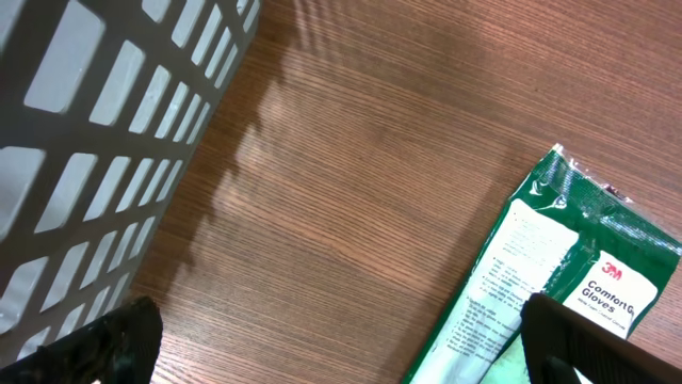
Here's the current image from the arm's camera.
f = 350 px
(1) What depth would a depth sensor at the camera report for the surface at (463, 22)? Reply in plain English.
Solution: The surface at (463, 22) has a depth from the camera of 10.0 inches.
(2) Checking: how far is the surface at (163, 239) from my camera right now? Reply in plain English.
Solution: From where the picture was taken, the surface at (163, 239) is about 9.8 inches away.
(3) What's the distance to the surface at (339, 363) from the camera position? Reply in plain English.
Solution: The estimated depth of the surface at (339, 363) from the camera is 10.0 inches.
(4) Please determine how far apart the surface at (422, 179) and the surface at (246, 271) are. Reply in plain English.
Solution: The actual distance between the surface at (422, 179) and the surface at (246, 271) is close to 5.7 inches.
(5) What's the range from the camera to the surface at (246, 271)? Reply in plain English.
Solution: The estimated depth of the surface at (246, 271) from the camera is 9.9 inches.
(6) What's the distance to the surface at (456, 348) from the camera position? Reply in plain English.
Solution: The camera's distance to the surface at (456, 348) comes out to 9.6 inches.
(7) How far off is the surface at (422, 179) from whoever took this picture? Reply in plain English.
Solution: The range from the camera to the surface at (422, 179) is 10.0 inches.
